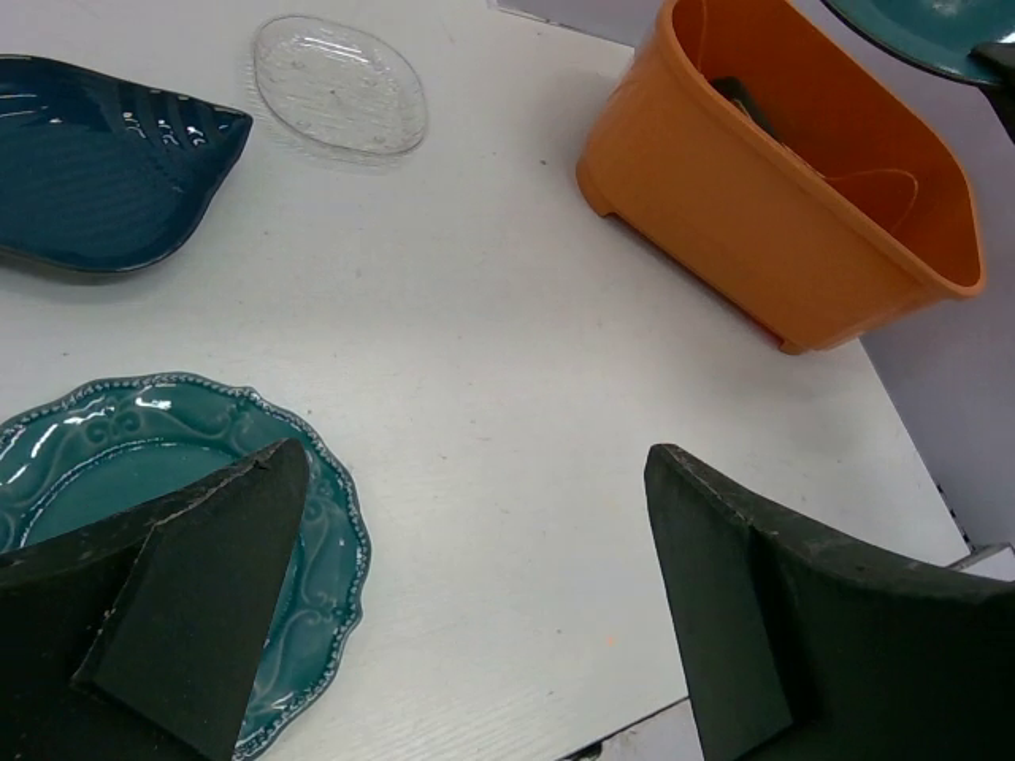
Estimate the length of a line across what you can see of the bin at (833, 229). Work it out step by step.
True span ≈ 33.5 cm
Edges: (633, 63), (951, 299)
Span in pixels = √((951 − 633)² + (299 − 63)²) = 396 px
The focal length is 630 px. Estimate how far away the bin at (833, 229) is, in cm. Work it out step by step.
Distance = focal length × true span / span in pixels = 630 × 33.5 / 396 = 53.3 cm
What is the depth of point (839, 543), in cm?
8.5
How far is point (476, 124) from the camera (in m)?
0.587
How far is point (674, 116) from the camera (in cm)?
50.2
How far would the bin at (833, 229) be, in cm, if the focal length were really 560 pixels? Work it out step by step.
Distance = focal length × true span / span in pixels = 560 × 33.5 / 396 = 47.4 cm
